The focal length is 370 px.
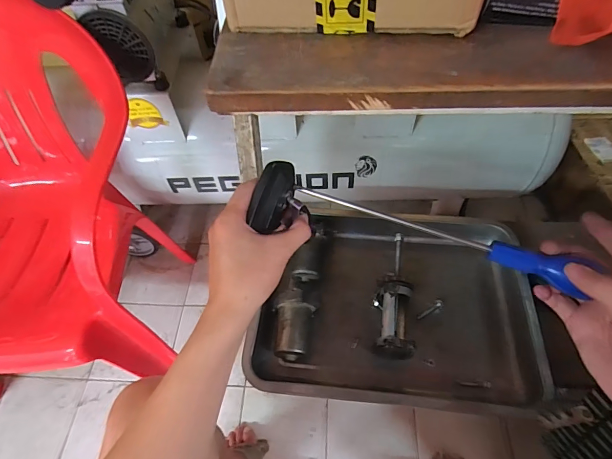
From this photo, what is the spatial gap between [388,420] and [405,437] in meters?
0.05

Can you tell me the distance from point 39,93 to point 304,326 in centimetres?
61.0

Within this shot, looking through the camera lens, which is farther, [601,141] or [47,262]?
[601,141]

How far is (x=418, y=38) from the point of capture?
29.3 centimetres

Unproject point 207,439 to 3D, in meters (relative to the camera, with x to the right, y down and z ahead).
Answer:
(-0.079, 0.168, 0.295)

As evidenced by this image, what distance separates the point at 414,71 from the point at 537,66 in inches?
3.45

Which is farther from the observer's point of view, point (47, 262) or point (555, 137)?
point (555, 137)

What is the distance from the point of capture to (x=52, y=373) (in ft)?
2.89

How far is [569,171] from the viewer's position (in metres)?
0.98

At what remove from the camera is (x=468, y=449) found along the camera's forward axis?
0.80 m

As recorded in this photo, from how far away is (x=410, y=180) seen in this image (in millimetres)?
820

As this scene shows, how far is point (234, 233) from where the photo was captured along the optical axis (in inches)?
13.12

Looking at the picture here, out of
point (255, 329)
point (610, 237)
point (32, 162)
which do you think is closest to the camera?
point (610, 237)

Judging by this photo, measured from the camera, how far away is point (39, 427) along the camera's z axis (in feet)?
2.79

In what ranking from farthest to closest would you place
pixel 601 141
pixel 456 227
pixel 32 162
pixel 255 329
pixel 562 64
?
pixel 601 141
pixel 32 162
pixel 456 227
pixel 255 329
pixel 562 64

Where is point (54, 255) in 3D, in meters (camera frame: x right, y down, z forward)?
(-0.459, 0.048, 0.672)

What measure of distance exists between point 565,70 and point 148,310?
98.7 cm

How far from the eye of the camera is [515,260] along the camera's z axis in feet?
1.05

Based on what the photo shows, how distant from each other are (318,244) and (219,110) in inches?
12.65

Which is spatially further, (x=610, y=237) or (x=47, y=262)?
(x=47, y=262)

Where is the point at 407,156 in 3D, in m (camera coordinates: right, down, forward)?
(0.213, -0.154, 0.775)

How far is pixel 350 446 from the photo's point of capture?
0.81 metres

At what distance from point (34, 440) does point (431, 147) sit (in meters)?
1.09
